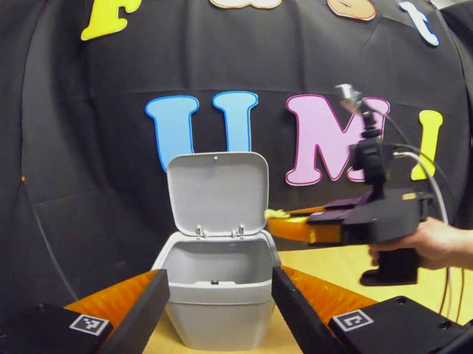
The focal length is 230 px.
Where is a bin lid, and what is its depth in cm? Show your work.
Position in the image: (216, 179)
Endpoints: (169, 195), (267, 192)
Span in pixels = √((267 - 169)² + (195 - 192)²) = 98 px
Actual span ≈ 20.1 cm
Depth = focal length × actual span / span in pixels = 230 × 20.1 / 98 = 47.2 cm
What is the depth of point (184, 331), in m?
0.34
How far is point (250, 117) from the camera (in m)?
0.65
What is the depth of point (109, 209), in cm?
80.0
